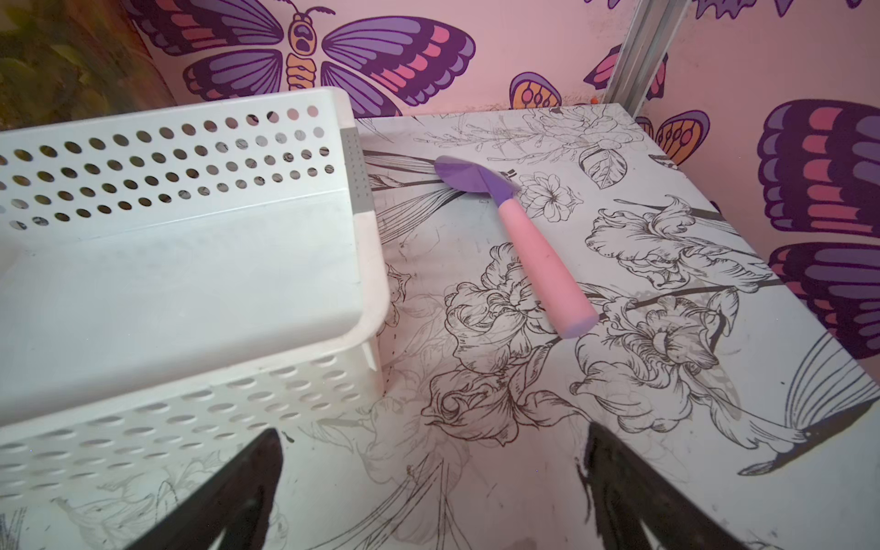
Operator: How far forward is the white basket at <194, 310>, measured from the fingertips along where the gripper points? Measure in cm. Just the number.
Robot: 11.2
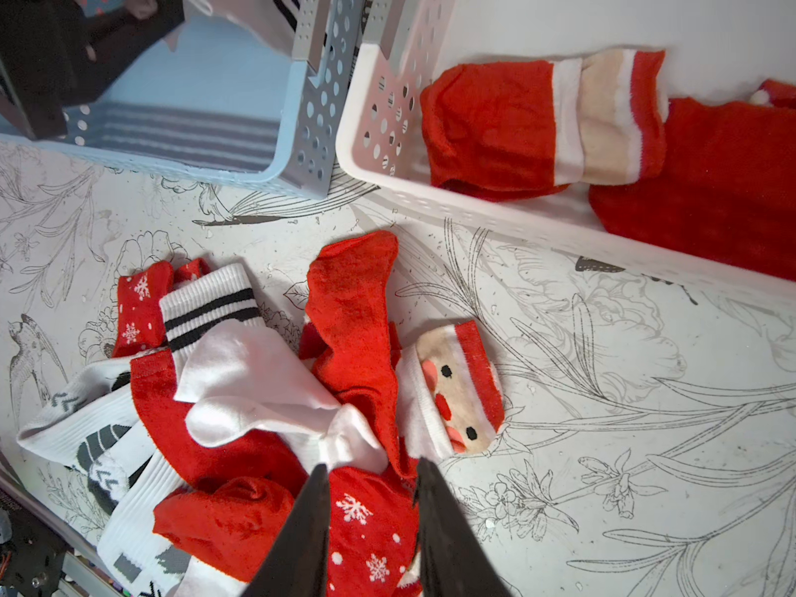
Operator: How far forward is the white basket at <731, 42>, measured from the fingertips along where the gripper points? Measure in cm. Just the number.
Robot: 17.2
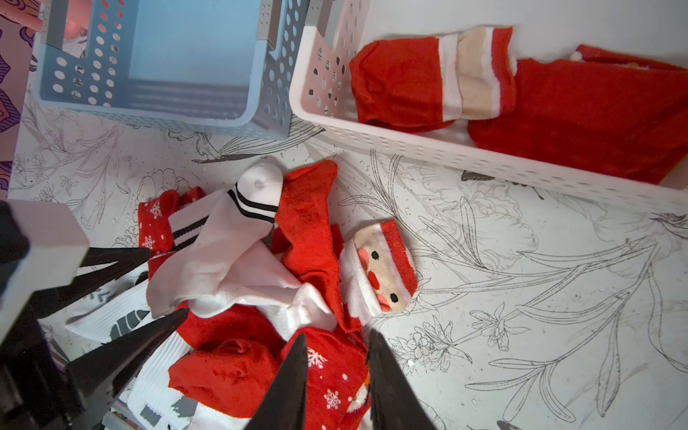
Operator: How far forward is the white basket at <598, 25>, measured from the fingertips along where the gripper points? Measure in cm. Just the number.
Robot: 17.9
